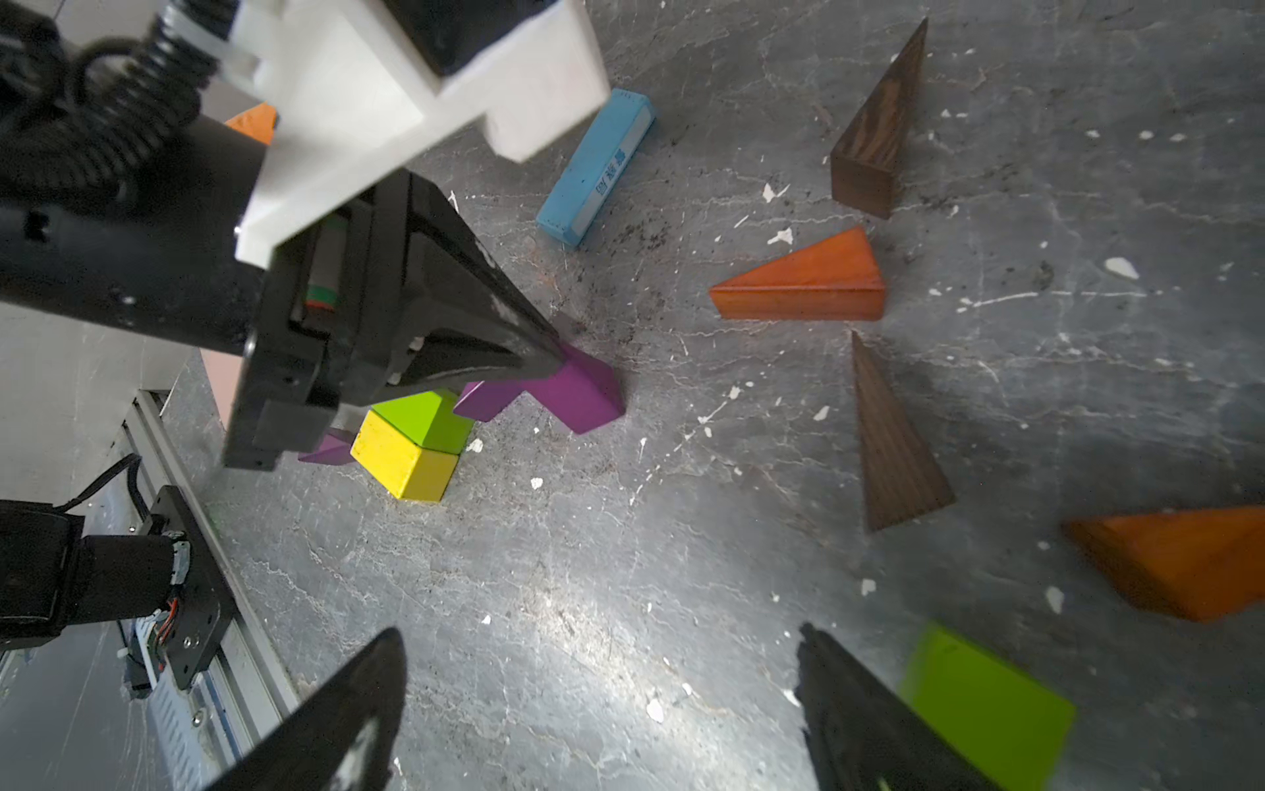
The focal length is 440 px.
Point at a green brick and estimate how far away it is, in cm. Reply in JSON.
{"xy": [985, 712], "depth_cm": 11.8}
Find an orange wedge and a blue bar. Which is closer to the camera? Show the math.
Orange wedge: at (804, 281), depth ≈ 16.7 cm
Blue bar: at (595, 169), depth ≈ 25.4 cm
Compare the depths: 16.7 < 25.4
Closer: orange wedge
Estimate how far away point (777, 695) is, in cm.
16.6
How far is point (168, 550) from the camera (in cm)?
37.8
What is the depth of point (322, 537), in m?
0.32
